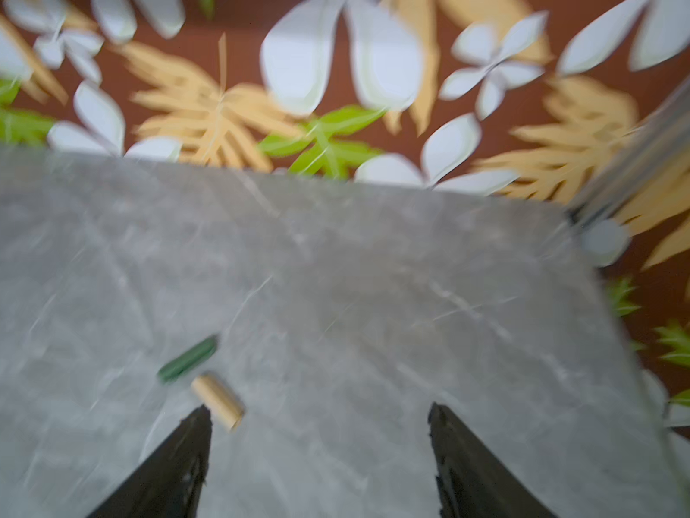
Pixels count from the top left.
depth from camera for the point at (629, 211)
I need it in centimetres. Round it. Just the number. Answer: 41
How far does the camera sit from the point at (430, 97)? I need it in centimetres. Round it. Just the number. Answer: 36
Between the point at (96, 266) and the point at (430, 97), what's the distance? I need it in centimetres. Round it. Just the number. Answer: 45
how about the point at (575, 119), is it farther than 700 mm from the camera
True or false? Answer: false
